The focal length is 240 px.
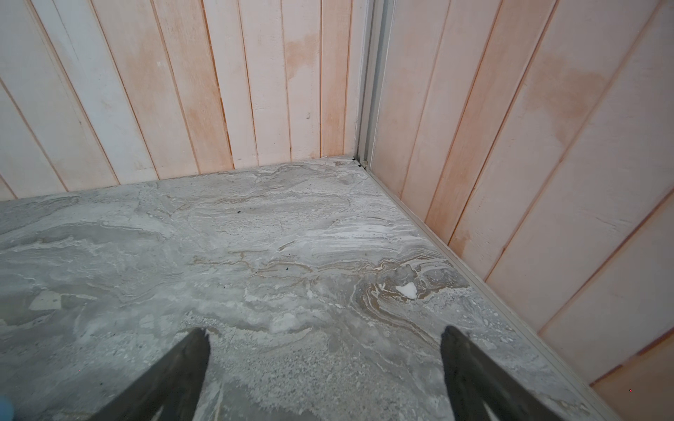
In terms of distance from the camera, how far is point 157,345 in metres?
0.201

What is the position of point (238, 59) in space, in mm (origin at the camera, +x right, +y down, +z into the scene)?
(-139, -234, 399)

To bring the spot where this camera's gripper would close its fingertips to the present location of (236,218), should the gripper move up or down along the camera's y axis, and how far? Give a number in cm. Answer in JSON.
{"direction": "up", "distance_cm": 3.6}

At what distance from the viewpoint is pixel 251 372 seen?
7.31 inches

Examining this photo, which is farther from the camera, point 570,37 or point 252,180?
point 252,180

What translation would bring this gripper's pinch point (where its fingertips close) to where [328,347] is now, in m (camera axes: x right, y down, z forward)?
(0.007, 0.063, 0.107)

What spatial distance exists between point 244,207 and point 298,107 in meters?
0.227

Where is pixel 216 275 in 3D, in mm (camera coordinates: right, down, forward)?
(-114, 70, 258)

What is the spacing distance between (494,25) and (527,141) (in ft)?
0.415

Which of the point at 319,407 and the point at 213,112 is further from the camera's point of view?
the point at 213,112

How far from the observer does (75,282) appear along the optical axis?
0.247 metres

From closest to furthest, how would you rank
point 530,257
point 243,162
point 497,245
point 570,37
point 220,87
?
1. point 570,37
2. point 530,257
3. point 497,245
4. point 220,87
5. point 243,162

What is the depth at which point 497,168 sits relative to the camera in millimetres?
280

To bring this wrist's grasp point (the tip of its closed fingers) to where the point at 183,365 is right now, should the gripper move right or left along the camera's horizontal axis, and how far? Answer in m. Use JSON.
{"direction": "left", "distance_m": 0.044}

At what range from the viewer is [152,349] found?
19.7 centimetres

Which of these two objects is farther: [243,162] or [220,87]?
[243,162]

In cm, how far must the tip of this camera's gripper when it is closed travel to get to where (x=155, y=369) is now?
5.4

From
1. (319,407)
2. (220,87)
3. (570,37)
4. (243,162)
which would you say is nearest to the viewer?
(319,407)

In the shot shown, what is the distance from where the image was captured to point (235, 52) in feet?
1.290

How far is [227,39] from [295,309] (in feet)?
1.315

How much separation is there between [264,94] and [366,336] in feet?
1.335

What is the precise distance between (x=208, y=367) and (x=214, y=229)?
16.6 cm

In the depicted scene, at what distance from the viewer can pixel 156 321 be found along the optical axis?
216 millimetres

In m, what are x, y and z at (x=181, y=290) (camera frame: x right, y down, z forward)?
(-0.143, 0.081, 0.242)

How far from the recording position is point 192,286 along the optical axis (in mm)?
246

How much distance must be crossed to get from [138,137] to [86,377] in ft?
1.163

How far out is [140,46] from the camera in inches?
13.91
